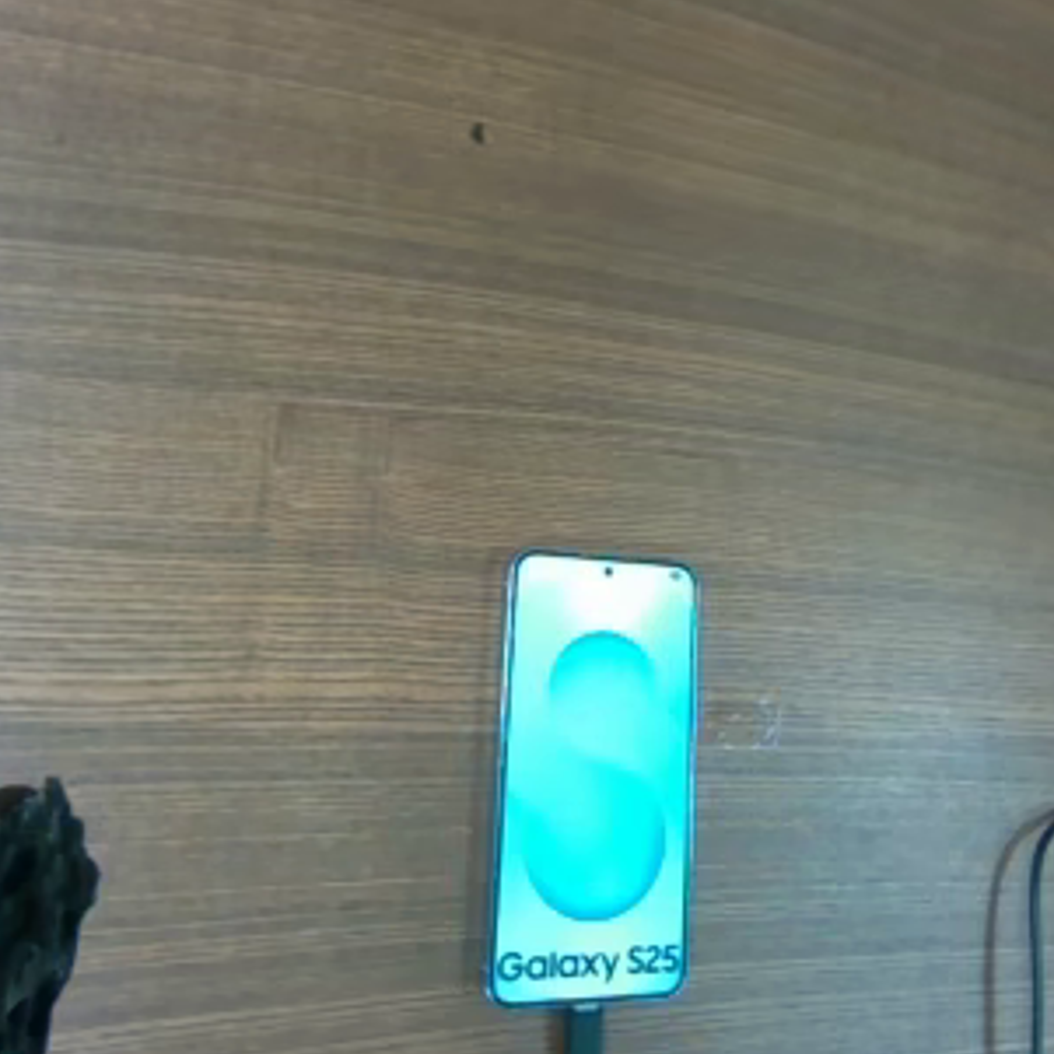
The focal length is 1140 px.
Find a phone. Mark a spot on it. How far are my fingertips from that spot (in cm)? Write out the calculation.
Where the fingertips would meet: at (603, 853), depth ≈ 9.5 cm
Phone: at (600, 618), depth ≈ 38.9 cm
Ahead = object depth − fingertip depth = 38.9 − 9.5 = 29.4 cm
Right of the fingertips ≈ -0.4 cm
Down from the fingertips ≈ 2.3 cm
Distance = √(ahead² + right² + down²) = √(29.4² + (-0.4)² + 2.3²) = 29.5 cm
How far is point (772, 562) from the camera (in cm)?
43.0
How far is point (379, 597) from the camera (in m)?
0.367
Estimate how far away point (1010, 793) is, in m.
0.458
